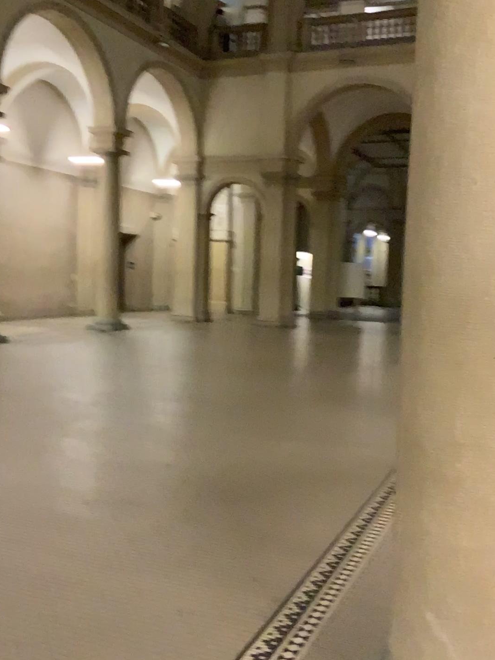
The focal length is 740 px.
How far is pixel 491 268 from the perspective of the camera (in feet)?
6.33

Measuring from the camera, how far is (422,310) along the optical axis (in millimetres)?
2032

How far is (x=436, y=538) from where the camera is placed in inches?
80.3

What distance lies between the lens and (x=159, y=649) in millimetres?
2834

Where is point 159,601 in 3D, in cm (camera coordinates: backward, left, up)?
(-325, 39, -119)

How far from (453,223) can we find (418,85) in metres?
0.43

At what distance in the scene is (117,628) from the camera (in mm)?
2987

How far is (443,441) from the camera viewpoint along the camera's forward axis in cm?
201

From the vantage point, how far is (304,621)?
121 inches

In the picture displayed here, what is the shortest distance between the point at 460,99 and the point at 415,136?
0.17 metres

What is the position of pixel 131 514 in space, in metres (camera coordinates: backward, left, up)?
(-4.34, 0.68, -1.08)

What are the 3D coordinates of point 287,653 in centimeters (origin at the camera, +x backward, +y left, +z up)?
(-283, -15, -123)

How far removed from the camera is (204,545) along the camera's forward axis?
390 cm

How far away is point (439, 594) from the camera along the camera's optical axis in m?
2.04
